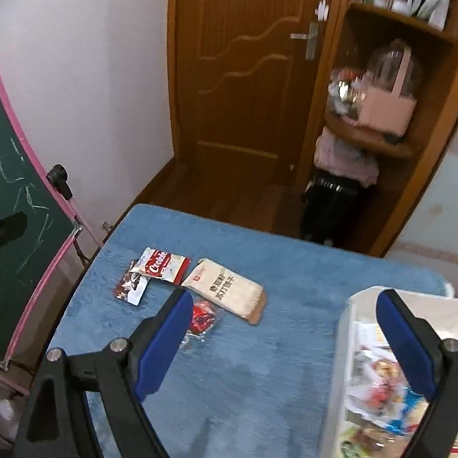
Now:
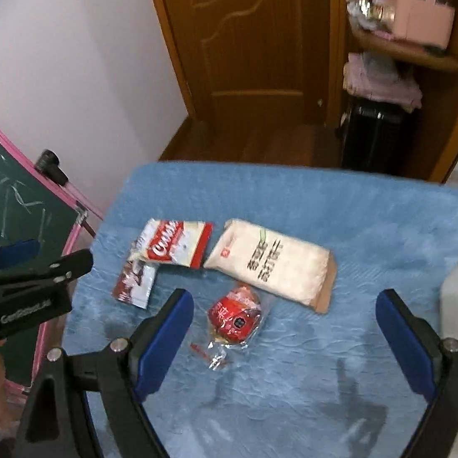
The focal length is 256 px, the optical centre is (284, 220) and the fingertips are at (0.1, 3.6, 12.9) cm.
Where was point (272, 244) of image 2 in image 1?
[228, 278]
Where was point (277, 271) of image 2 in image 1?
[228, 294]
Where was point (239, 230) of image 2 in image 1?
[207, 265]
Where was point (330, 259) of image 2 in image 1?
[263, 292]
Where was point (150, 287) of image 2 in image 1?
[142, 292]
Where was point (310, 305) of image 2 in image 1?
[246, 318]
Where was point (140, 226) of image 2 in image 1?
[137, 250]
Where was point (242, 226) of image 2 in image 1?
[210, 264]
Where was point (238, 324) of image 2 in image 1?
[200, 321]
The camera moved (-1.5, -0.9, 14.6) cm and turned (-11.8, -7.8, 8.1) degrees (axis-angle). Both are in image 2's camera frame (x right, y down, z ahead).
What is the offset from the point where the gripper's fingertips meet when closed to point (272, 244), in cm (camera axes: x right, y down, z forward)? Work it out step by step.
Same point in image 1: (228, 278)
Lens distortion: too large to triangulate
Depth by eye ≈ 25.5 cm
Right of the camera = (x − centre x) × depth ÷ focal length = (272 − 284) × 25.5 ÷ 256 = -1.2 cm
Down from the camera = (y − centre y) × depth ÷ focal length = (244 − 220) × 25.5 ÷ 256 = 2.4 cm
Offset = (right, down, depth) − fingertips = (-1.2, 2.4, 25.5) − (0.1, 3.6, 12.9) = (-1.3, -1.2, 12.6) cm
Would closing now pinch that exact spot? no
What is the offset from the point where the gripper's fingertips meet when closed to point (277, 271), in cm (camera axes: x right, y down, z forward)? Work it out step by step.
Same point in image 1: (228, 294)
Lens distortion: too large to triangulate
Depth by eye ≈ 23.7 cm
Right of the camera = (x − centre x) × depth ÷ focal length = (277 − 284) × 23.7 ÷ 256 = -0.6 cm
Down from the camera = (y − centre y) × depth ÷ focal length = (271 − 220) × 23.7 ÷ 256 = 4.7 cm
Offset = (right, down, depth) − fingertips = (-0.6, 4.7, 23.7) − (0.1, 3.6, 12.9) = (-0.7, 1.1, 10.8) cm
Would closing now pinch that exact spot? no
